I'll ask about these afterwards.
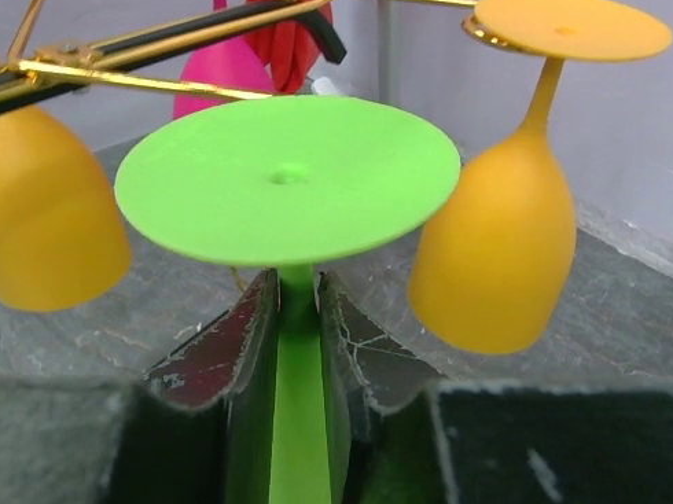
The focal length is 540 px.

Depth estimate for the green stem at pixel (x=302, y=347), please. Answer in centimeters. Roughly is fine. around 13 centimeters
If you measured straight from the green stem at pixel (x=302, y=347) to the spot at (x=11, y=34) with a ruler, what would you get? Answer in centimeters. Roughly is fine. around 67 centimeters
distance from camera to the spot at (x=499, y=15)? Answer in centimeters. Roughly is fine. around 22 centimeters
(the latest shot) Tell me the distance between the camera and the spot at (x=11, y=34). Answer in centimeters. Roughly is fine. around 60 centimeters
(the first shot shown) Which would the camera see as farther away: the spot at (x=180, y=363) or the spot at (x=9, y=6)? the spot at (x=9, y=6)
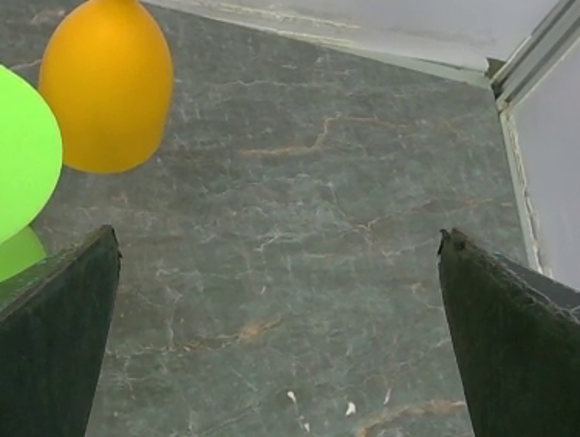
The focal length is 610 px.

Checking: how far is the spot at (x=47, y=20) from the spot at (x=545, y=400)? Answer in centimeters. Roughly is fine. around 59 centimeters
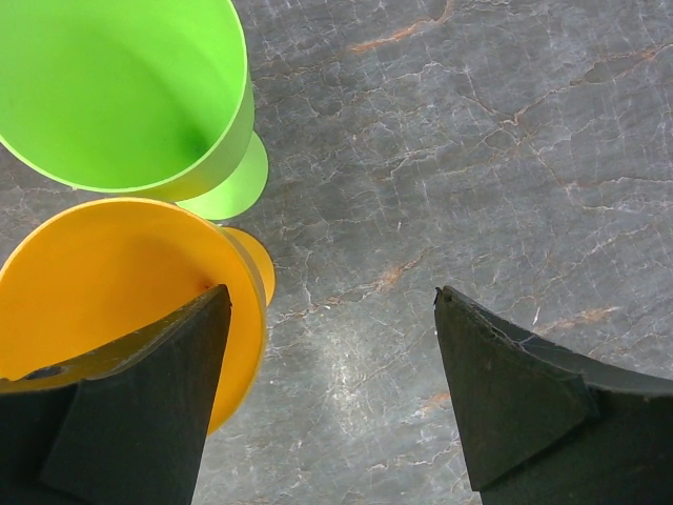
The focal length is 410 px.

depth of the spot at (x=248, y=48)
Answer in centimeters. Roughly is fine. around 29 centimeters
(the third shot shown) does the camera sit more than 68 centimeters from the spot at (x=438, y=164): no
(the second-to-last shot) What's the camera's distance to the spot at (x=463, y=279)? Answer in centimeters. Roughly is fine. around 13 centimeters
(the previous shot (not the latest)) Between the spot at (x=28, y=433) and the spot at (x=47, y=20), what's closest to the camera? the spot at (x=28, y=433)
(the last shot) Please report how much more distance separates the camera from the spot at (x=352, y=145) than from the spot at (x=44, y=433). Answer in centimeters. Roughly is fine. around 24 centimeters
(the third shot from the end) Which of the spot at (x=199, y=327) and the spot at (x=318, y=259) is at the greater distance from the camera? the spot at (x=199, y=327)
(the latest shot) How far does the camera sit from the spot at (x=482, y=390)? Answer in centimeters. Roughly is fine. around 10 centimeters
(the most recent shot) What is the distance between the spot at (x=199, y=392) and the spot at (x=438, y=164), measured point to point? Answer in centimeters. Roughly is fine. around 25 centimeters
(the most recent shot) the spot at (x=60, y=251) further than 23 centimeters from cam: no
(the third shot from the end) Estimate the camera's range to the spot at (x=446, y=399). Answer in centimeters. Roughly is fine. around 4 centimeters
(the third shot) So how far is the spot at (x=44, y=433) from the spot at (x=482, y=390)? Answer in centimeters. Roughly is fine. around 9 centimeters
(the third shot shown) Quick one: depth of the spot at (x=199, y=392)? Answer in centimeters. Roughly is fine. around 12 centimeters
